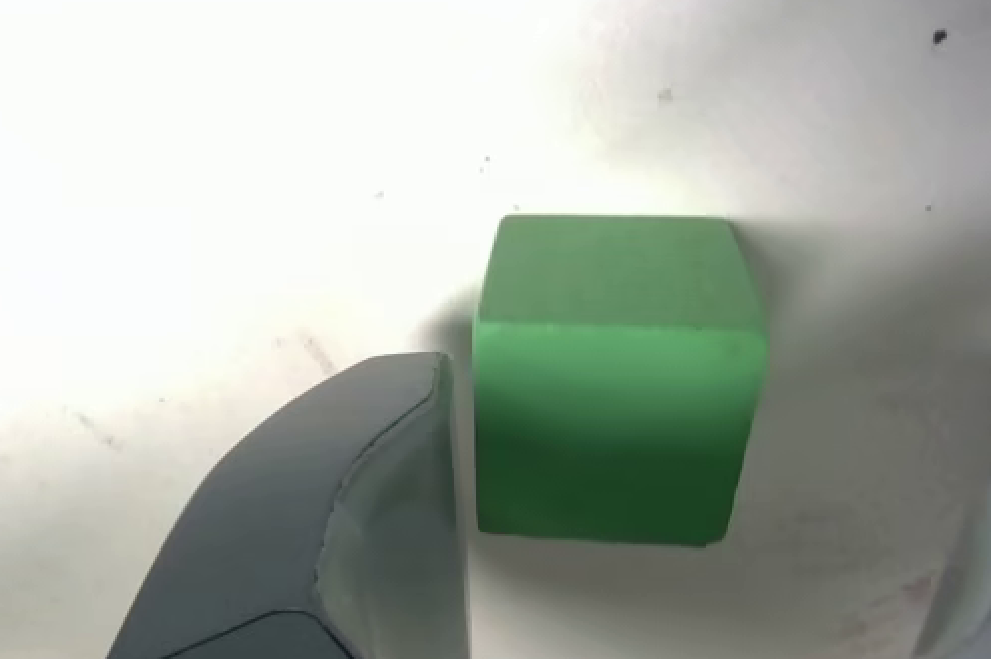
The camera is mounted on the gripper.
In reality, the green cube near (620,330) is 3.8cm wide.
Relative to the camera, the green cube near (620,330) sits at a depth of 10.4cm.
